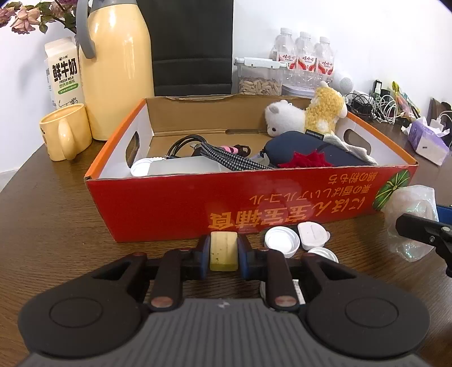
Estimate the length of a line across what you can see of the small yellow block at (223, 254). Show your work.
Physical size ≈ 2.7 cm
Edges: (223, 231), (223, 271)
Apparent size = 271 − 231 = 40 px
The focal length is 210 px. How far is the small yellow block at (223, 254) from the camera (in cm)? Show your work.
Distance = focal length × physical size / apparent size = 210 × 2.7 / 40 = 14.2 cm
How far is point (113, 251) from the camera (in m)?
0.162
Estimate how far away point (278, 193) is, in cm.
15.2
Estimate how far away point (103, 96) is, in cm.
28.9
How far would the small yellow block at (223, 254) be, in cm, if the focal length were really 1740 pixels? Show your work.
Distance = focal length × physical size / apparent size = 1740 × 2.7 / 40 = 117.5 cm
